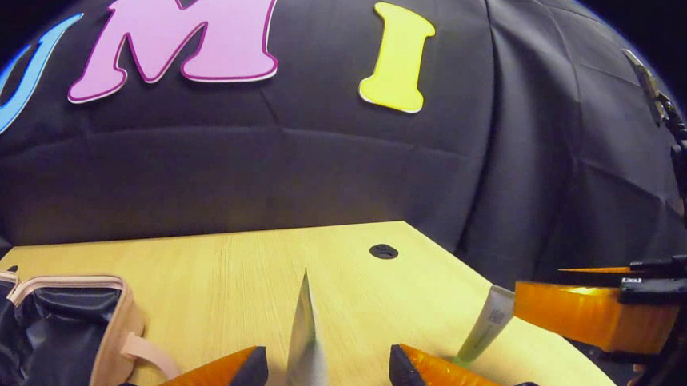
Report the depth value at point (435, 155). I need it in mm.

573mm

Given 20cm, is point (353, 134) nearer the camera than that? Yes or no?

no

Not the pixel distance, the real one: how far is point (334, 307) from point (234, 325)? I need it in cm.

13cm

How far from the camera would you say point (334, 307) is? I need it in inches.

12in

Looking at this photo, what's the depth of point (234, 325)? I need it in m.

0.25m

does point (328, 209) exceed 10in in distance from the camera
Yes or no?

yes

